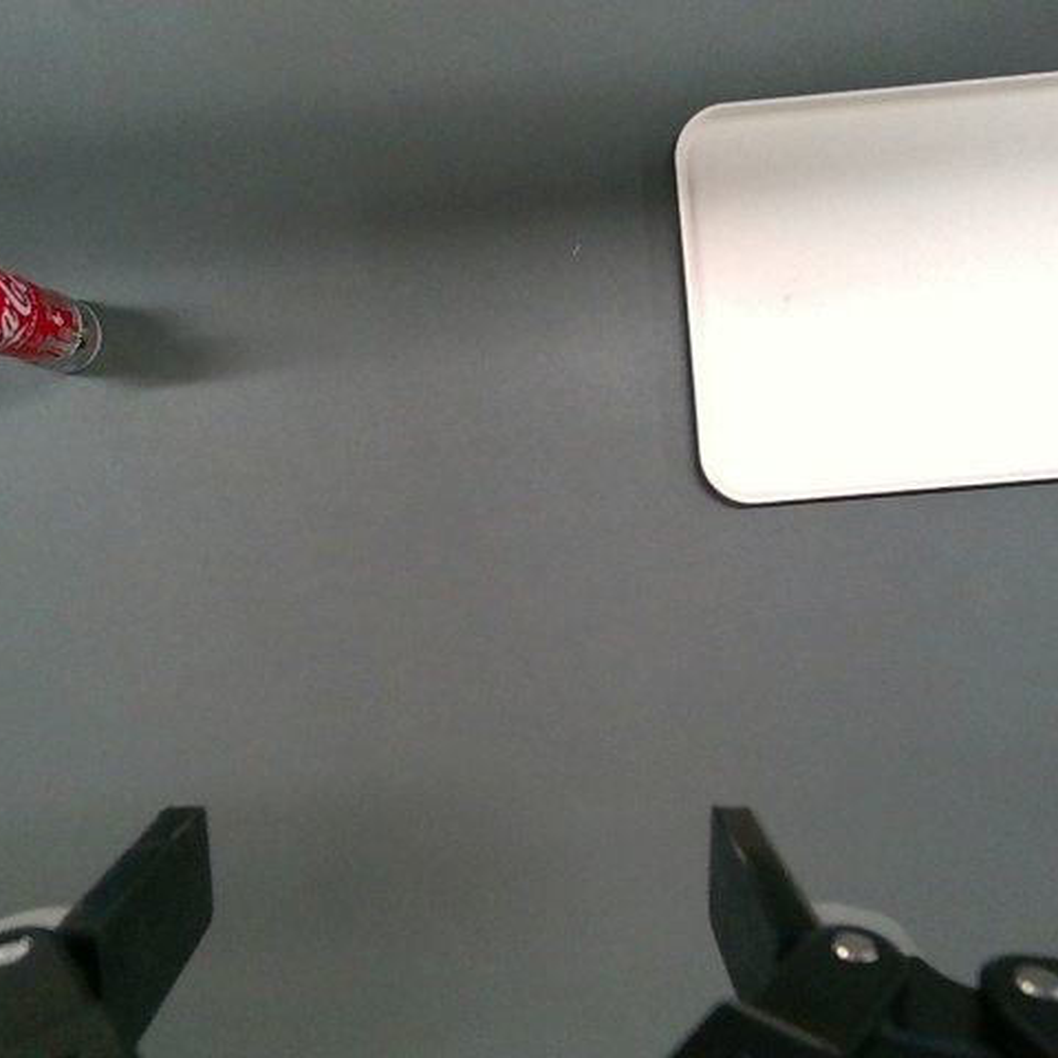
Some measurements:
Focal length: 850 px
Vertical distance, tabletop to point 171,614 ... 0 millimetres
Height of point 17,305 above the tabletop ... 80 millimetres
